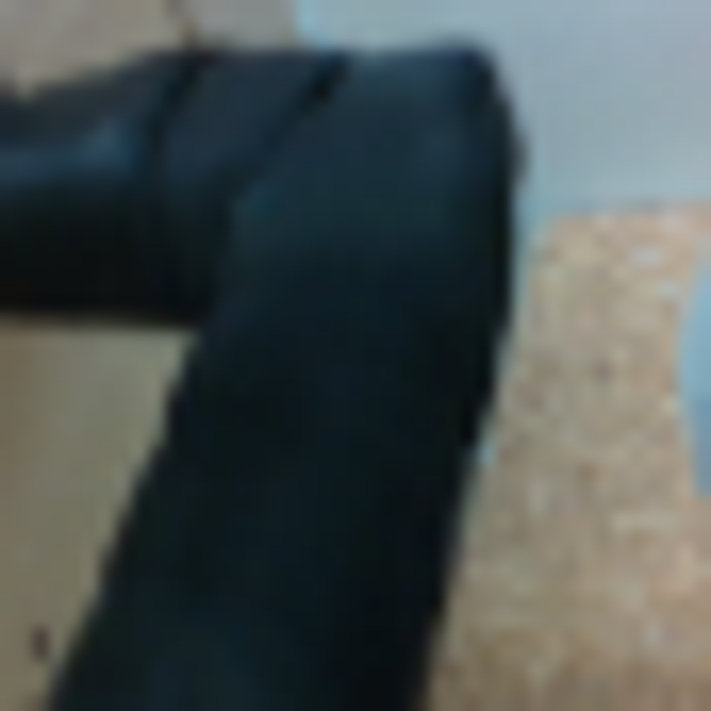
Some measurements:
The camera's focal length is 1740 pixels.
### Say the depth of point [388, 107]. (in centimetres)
around 19.0 cm

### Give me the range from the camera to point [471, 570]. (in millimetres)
around 344 mm

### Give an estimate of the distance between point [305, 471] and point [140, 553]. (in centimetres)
around 1.7 cm

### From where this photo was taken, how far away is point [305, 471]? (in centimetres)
around 15.9 cm

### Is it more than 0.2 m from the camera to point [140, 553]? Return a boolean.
false

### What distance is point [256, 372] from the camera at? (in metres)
around 0.166 m

